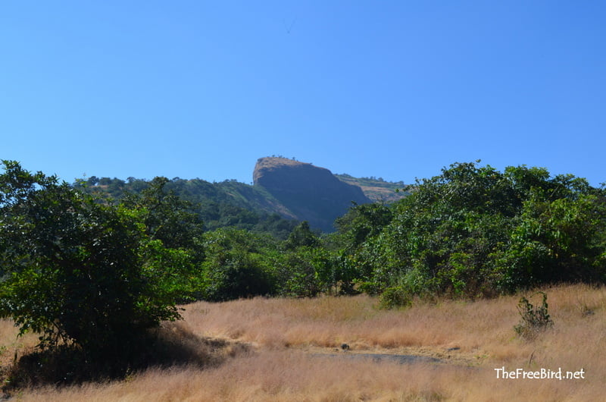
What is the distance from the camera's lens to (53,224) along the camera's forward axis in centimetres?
835

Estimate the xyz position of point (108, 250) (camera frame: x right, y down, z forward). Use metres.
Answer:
(-3.86, 0.99, 8.74)

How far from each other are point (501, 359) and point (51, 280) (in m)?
8.47

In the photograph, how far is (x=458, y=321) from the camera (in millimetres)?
10281

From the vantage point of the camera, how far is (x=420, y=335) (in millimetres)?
9820

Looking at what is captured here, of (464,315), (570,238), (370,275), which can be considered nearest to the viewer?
(464,315)

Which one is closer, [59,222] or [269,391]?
[269,391]

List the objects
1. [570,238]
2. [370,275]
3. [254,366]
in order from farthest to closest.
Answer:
[370,275] > [570,238] > [254,366]

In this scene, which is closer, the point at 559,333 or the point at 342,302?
the point at 559,333

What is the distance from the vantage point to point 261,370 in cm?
735

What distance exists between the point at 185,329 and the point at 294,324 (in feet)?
9.58

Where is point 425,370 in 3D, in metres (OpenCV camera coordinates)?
(1.88, 2.60, 6.76)

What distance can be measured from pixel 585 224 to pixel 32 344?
14820 mm

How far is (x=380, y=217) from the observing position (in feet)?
90.6

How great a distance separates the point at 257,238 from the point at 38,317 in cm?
3049

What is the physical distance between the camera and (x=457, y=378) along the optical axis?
623cm

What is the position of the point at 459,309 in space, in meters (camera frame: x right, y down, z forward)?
(4.12, 2.85, 11.60)

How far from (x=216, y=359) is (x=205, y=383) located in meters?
2.36

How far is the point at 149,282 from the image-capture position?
368 inches

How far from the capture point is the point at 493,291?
13172mm

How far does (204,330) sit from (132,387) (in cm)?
574

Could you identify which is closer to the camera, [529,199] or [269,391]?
[269,391]

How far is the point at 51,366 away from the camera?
8562 millimetres
